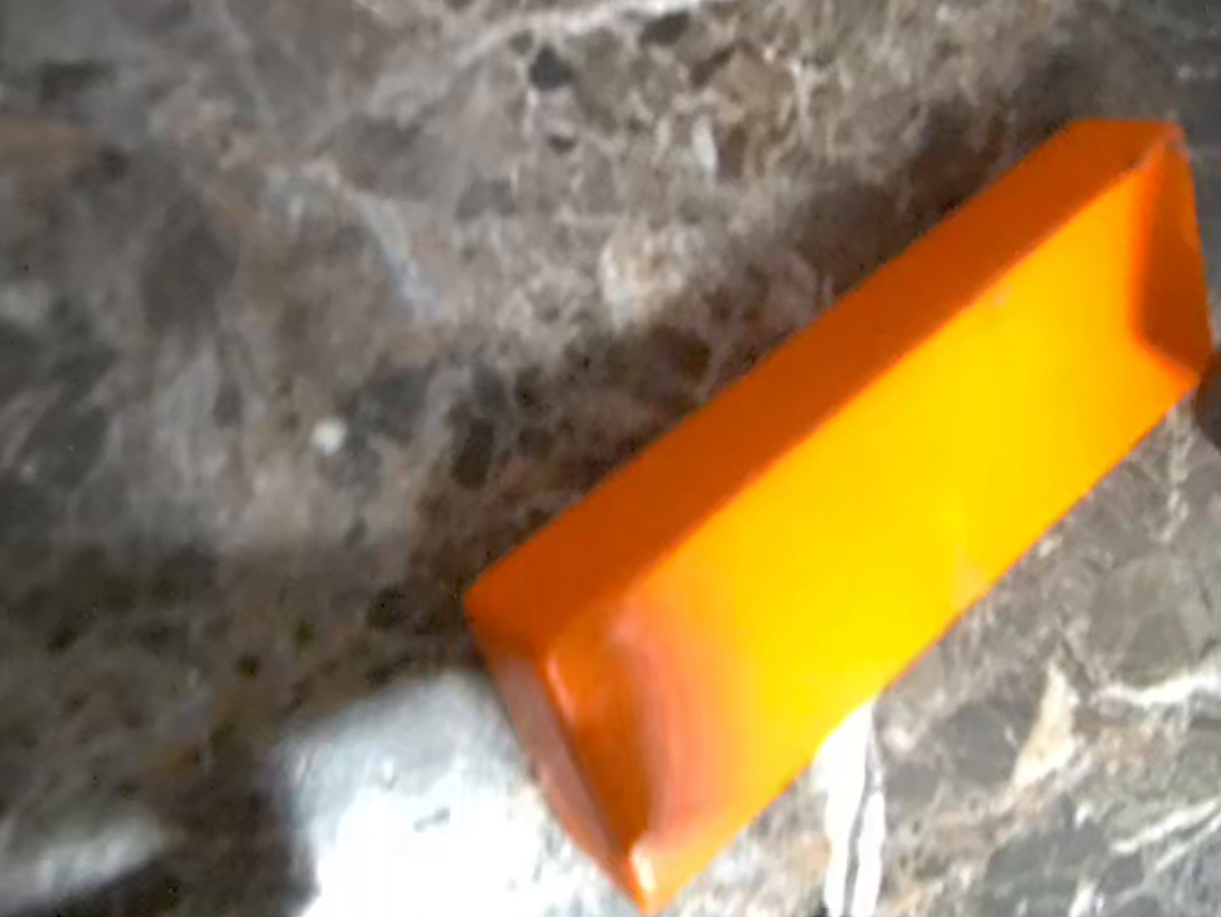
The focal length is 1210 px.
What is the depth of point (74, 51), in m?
0.082
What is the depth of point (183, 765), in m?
0.094
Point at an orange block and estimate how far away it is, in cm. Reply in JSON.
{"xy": [734, 591], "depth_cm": 10.3}
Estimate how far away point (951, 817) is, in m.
0.151
